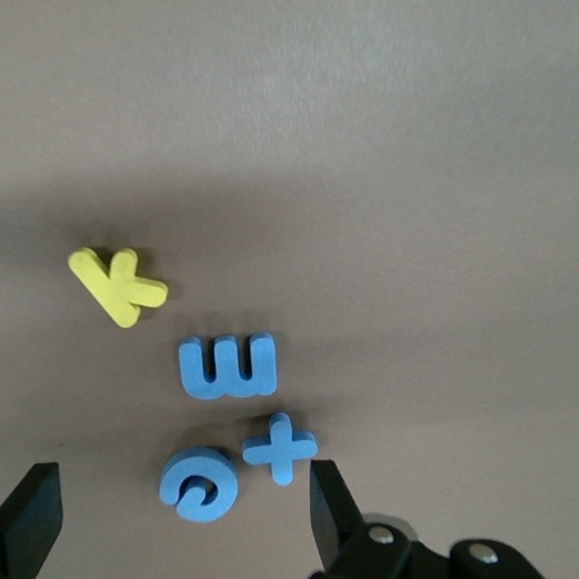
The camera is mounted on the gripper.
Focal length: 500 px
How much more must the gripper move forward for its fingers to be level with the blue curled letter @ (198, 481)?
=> 3.9 cm
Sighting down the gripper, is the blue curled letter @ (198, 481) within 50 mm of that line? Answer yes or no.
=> yes
